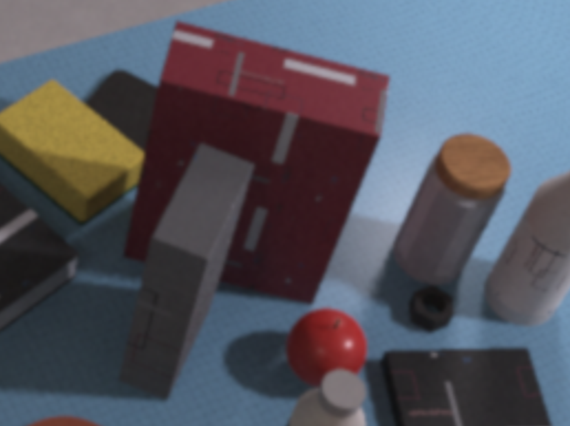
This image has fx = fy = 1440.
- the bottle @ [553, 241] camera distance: 112 centimetres
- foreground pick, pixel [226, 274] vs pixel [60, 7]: pixel [226, 274]
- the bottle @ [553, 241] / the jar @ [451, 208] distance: 8 centimetres
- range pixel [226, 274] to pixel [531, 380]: 26 centimetres
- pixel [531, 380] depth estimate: 114 centimetres
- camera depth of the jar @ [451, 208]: 112 centimetres
